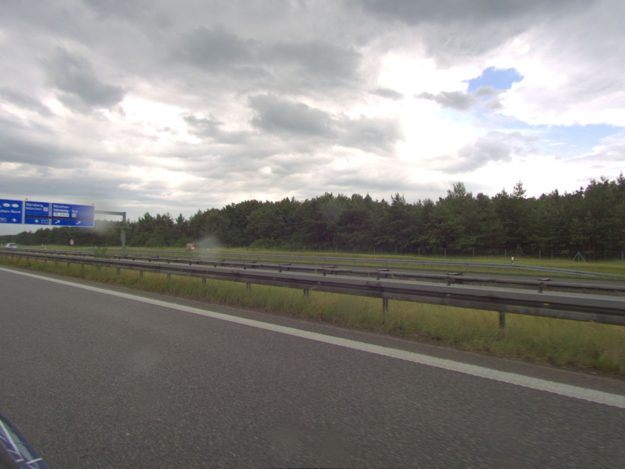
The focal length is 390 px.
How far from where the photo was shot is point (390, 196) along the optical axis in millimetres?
58055

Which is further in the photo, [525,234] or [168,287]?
[525,234]

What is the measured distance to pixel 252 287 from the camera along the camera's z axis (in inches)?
429

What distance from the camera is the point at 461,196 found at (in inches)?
2368

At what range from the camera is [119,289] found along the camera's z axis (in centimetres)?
1186

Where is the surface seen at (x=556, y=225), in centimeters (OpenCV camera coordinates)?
(2863, -99, 4577)

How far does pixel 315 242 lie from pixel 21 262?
51.0 m

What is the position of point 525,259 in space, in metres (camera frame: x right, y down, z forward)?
(24.52, 2.75, 44.85)

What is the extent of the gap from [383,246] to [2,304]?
5266 centimetres

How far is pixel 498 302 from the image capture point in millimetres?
5539

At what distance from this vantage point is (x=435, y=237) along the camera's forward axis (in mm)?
50566

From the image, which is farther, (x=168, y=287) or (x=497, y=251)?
(x=497, y=251)

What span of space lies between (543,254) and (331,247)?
102 ft

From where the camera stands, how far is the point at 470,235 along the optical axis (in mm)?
53706

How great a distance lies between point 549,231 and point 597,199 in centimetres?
635

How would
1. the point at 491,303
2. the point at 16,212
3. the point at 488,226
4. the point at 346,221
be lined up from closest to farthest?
the point at 491,303 → the point at 488,226 → the point at 346,221 → the point at 16,212

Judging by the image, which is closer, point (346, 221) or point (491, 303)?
point (491, 303)

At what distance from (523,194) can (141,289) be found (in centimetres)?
5236

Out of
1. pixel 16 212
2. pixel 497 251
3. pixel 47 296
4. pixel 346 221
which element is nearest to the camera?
pixel 47 296

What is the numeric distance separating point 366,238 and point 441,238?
1175 cm

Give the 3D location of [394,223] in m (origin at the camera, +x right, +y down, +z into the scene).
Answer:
(11.59, -1.51, 54.99)

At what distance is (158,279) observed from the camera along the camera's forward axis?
12.7m

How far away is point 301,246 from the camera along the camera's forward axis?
70.6m
